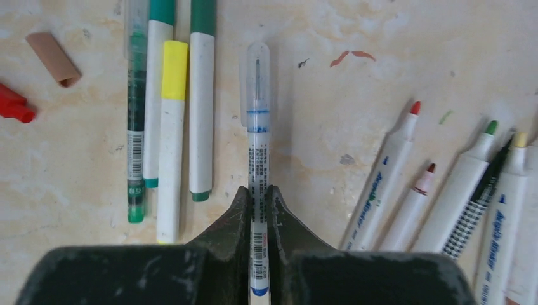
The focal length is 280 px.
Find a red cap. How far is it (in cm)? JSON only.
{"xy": [14, 109], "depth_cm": 16.4}
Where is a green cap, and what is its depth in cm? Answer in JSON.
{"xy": [159, 13], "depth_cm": 14.3}
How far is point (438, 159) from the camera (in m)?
0.147
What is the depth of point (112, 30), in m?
0.155
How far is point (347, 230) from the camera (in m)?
0.162
